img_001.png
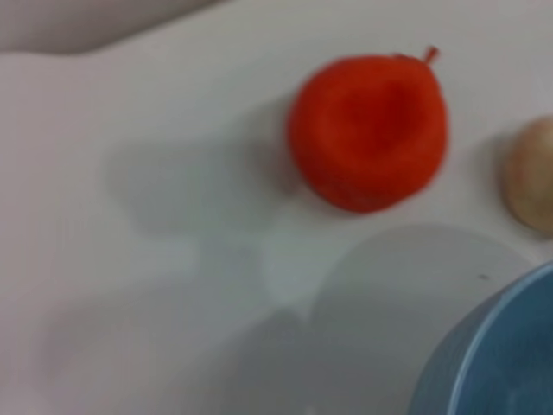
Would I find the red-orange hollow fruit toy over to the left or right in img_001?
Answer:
right
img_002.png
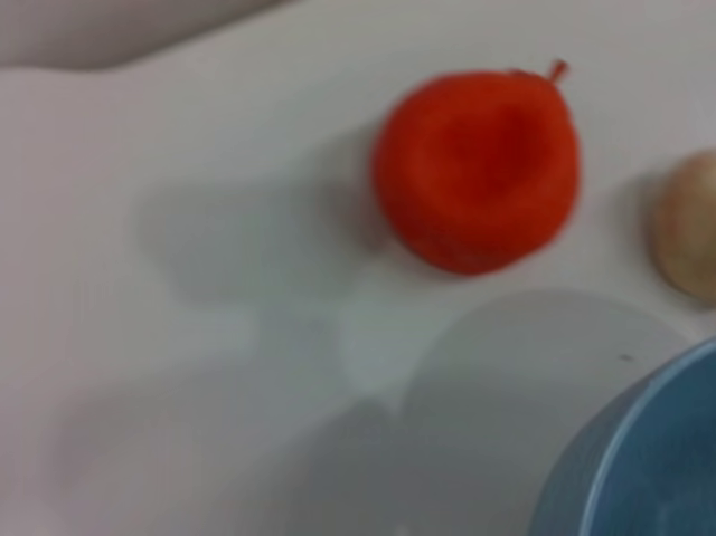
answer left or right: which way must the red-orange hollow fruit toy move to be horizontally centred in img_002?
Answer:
left
